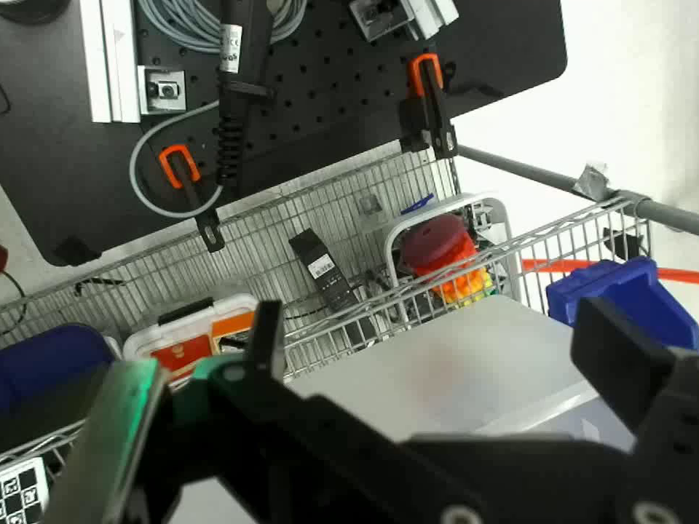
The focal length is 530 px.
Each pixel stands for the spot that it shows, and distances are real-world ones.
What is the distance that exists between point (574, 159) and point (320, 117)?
115.8 cm

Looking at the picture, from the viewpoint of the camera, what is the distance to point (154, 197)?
26.90 inches

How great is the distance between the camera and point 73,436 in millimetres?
655

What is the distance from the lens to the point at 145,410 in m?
0.100

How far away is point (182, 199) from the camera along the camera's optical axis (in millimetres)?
693

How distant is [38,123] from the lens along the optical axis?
624mm

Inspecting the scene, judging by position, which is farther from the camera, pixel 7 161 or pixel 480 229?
pixel 480 229

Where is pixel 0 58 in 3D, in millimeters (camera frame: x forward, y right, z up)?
(594, -393, 229)

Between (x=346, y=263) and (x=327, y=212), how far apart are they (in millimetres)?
150

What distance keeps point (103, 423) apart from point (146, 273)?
126.9 cm

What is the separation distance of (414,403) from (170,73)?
18.56 inches

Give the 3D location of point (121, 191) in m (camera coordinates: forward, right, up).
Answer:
(0.671, -0.288, 0.090)

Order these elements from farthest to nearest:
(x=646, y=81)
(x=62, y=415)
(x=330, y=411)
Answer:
(x=646, y=81) → (x=62, y=415) → (x=330, y=411)

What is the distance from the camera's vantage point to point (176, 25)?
24.29 inches

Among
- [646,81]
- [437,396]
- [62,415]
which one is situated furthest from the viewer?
[646,81]

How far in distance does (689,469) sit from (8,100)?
2.372 ft

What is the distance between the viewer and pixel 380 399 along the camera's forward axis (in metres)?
0.587

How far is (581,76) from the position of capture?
152.2 centimetres

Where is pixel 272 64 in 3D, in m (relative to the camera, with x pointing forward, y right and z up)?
(0.656, -0.095, 0.243)

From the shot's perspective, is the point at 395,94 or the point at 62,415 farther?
the point at 62,415

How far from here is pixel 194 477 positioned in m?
0.114

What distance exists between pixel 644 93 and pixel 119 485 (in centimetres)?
183.7

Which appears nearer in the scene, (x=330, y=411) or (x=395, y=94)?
(x=330, y=411)
